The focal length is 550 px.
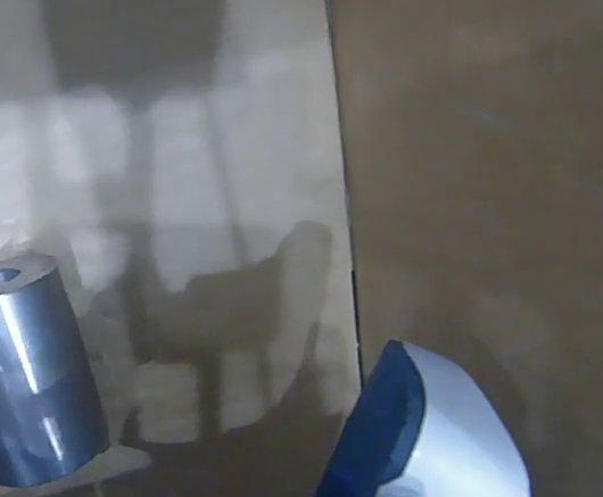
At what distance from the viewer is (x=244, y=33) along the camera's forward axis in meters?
0.153

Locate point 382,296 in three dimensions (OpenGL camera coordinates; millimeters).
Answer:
(22, -15, -170)

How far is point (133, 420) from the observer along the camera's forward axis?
16.6 cm

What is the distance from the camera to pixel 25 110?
136 mm

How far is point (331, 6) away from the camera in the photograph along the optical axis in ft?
0.520

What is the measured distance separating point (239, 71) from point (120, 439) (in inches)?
4.64

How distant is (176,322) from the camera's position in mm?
164

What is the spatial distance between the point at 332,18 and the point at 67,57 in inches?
2.79

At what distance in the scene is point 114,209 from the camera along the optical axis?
5.90 inches

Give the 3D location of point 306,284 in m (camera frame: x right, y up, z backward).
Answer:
(0.001, -0.013, -0.177)

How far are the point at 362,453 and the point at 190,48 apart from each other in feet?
0.358

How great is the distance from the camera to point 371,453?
3.71 inches

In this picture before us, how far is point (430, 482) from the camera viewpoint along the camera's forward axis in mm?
87
